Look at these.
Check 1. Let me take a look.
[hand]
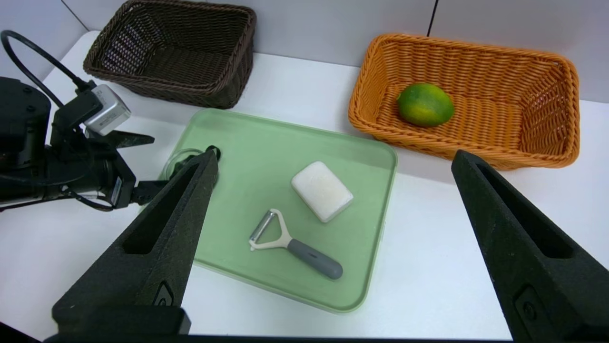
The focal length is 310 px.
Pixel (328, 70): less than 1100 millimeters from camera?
Yes.
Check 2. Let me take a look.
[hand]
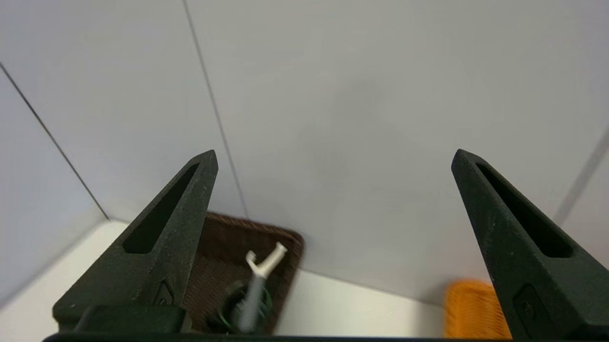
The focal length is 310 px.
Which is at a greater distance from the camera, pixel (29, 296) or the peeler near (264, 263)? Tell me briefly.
For pixel (29, 296) versus the peeler near (264, 263), the deeper object is pixel (29, 296).
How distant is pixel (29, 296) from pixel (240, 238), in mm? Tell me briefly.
The straight-line distance between pixel (240, 238) and pixel (29, 296) is 420 millimeters.
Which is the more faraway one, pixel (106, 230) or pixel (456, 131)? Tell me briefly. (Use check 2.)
Of pixel (106, 230) and pixel (456, 131), the more remote from the camera is pixel (106, 230).
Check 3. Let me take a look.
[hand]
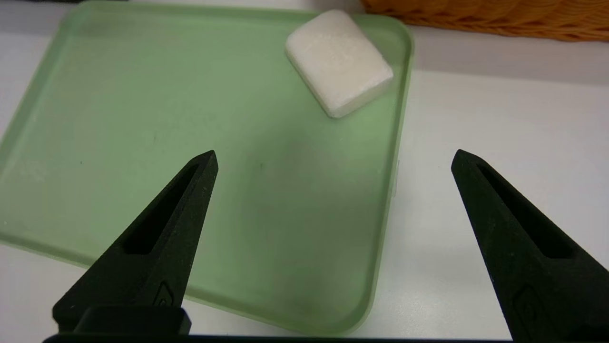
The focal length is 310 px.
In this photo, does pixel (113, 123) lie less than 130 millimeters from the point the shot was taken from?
No.
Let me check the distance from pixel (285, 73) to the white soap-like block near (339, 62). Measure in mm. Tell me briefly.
Going straight from pixel (285, 73) to the white soap-like block near (339, 62) covers 62 millimeters.
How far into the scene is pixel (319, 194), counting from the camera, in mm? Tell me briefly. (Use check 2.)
Pixel (319, 194) is at a depth of 429 millimeters.
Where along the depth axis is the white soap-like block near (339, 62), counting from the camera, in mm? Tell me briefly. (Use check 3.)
The white soap-like block near (339, 62) sits 246 millimeters from the camera.
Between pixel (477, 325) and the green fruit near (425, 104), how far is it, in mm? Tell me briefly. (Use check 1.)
As the crow flies, the green fruit near (425, 104) to pixel (477, 325) is 304 millimeters.
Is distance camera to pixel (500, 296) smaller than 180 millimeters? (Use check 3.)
Yes.
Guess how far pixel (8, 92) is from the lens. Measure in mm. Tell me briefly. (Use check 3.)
The z-distance from the camera to pixel (8, 92) is 346 millimeters.
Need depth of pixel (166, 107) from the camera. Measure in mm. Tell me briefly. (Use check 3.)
Pixel (166, 107) is at a depth of 299 millimeters.
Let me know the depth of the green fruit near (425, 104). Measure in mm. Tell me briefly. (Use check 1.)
Relative to the camera, the green fruit near (425, 104) sits at a depth of 455 millimeters.
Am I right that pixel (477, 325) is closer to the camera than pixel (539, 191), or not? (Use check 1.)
Yes.
